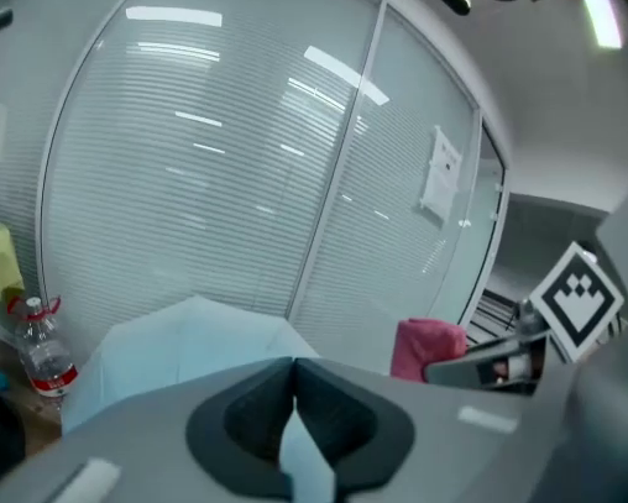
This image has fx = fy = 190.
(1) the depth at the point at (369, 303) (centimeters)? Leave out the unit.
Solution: 104.9
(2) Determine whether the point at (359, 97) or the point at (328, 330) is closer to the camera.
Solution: point at (359, 97)
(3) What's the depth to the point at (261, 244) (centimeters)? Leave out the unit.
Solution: 70.5
